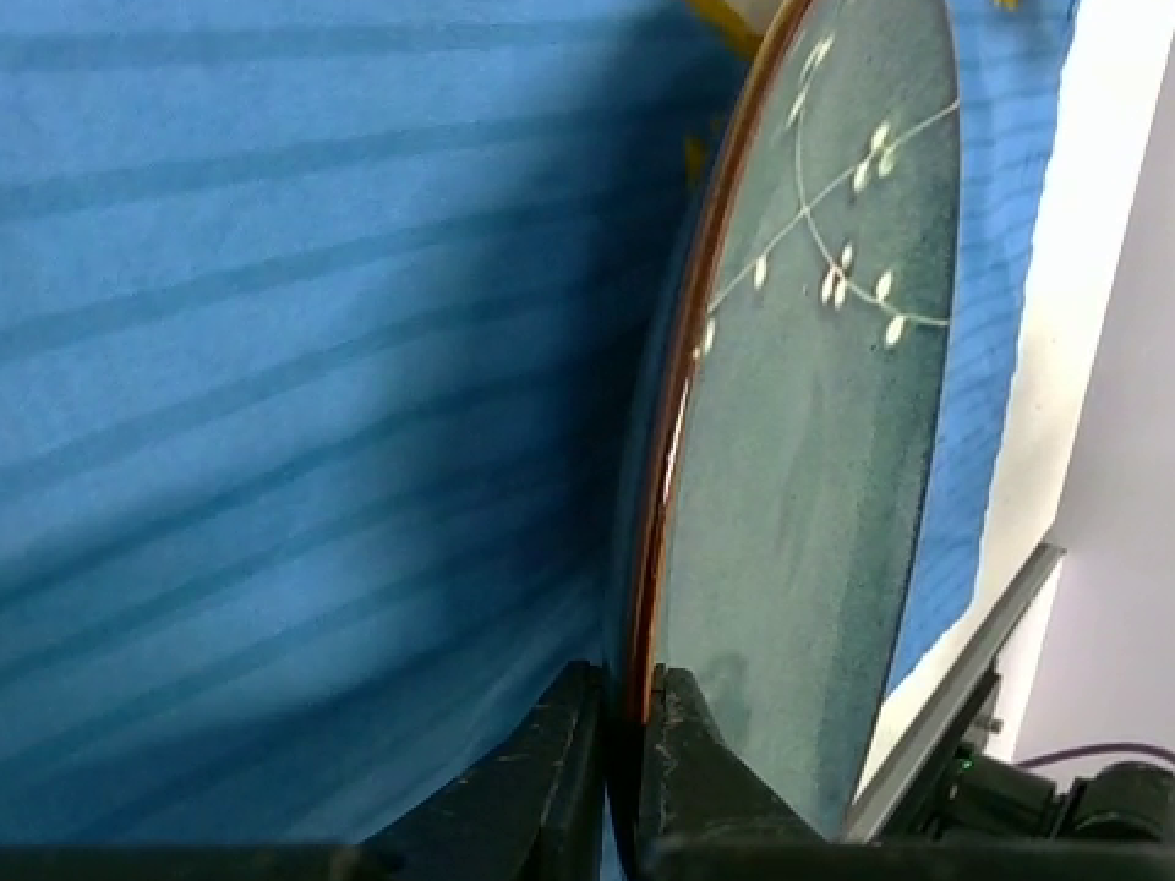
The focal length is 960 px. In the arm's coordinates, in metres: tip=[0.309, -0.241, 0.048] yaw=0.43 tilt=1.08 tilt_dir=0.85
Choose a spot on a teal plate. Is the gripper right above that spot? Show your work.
Teal plate: pixel (791, 392)
Spot straight below the gripper: (486, 635)
Gap right in the image ~ 0.084 m
Gap up in the image ~ 0.021 m
Image right, in the arm's axes = (cos(yaw), sin(yaw)) = (cos(0.43), sin(0.43)) = (0.909, 0.417)
Image up, in the arm's axes = (-sin(yaw), cos(yaw)) = (-0.417, 0.909)
Move = gap right * image right + gap up * image up = 0.084 * (0.909, 0.417) + 0.021 * (-0.417, 0.909) = (0.068, 0.054) m
Goal = tip + move = (0.309, -0.241) + (0.068, 0.054) = (0.377, -0.187) m
Distance to move = sqrt(0.068**2 + 0.054**2) = 0.087 m
Lined up (within 0.02 m)? 0.087 >= 0.02, so no
